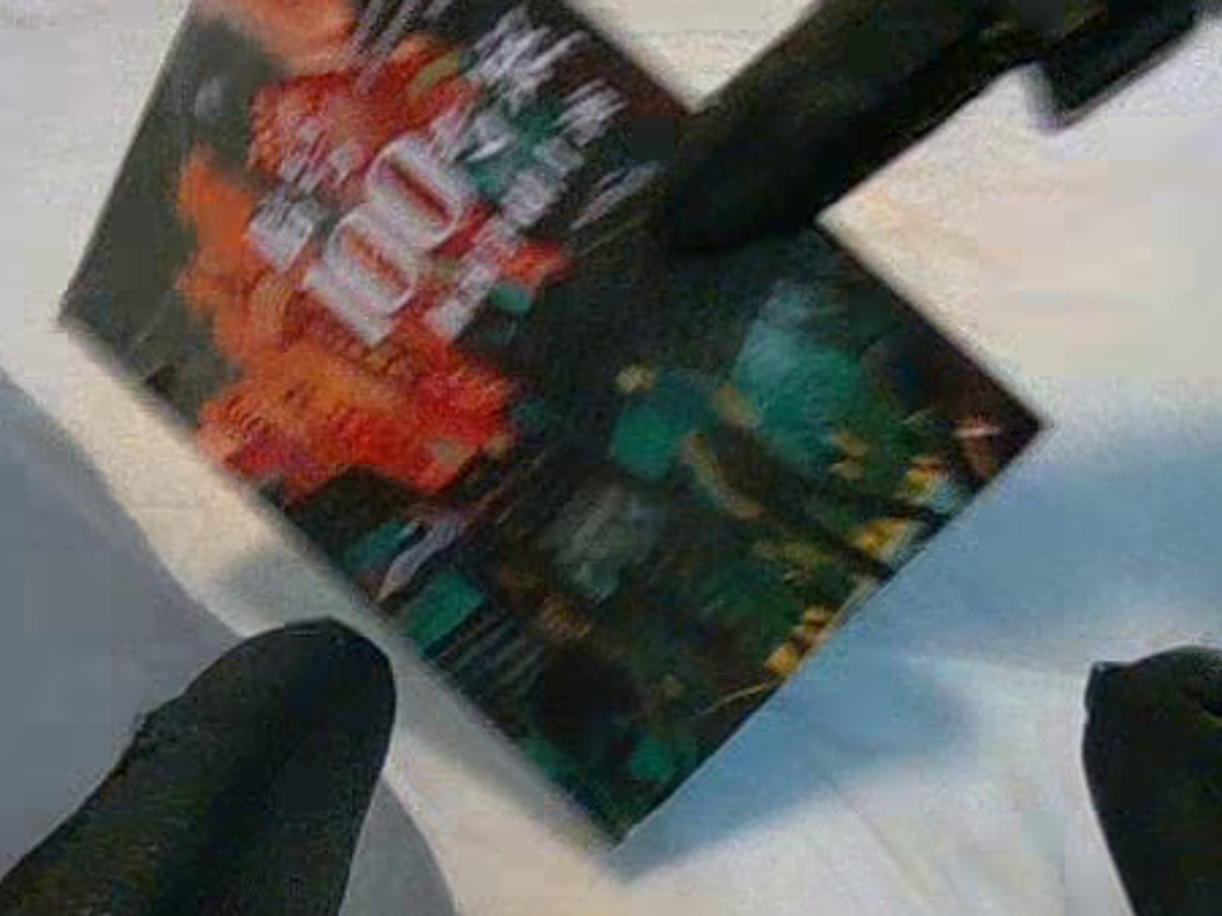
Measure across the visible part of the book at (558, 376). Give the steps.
Real size ≈ 19.6 cm
Opposite edges: (185, 23), (829, 632)
Apparent size = √((829 - 185)² + (632 - 23)²) = 886 px
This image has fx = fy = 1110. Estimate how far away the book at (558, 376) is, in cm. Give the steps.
Depth = focal length × real size / apparent size = 1110 × 19.6 / 886 = 24.6 cm
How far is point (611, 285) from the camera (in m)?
0.237
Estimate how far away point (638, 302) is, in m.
0.237
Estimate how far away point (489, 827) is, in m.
0.317
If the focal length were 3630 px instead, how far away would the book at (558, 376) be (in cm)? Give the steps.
Depth = focal length × real size / apparent size = 3630 × 19.6 / 886 = 80.3 cm
